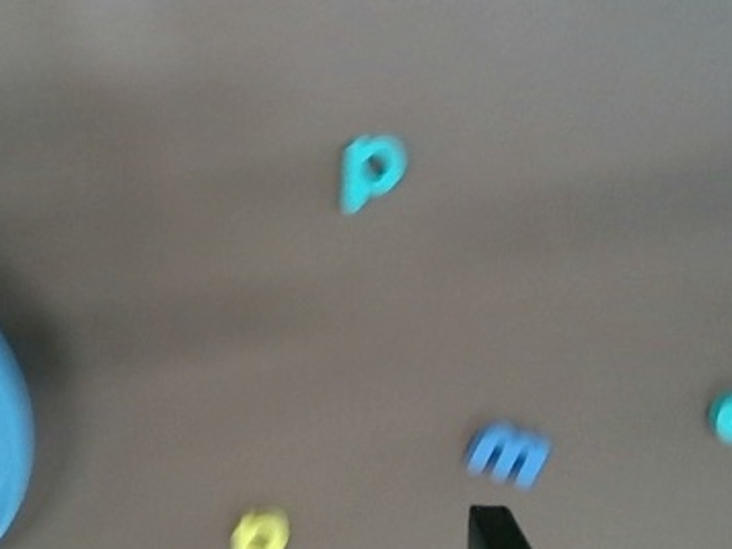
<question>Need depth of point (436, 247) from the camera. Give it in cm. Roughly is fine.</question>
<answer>38</answer>
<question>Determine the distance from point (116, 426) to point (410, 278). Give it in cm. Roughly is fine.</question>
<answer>16</answer>
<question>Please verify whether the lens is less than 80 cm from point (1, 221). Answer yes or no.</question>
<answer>yes</answer>
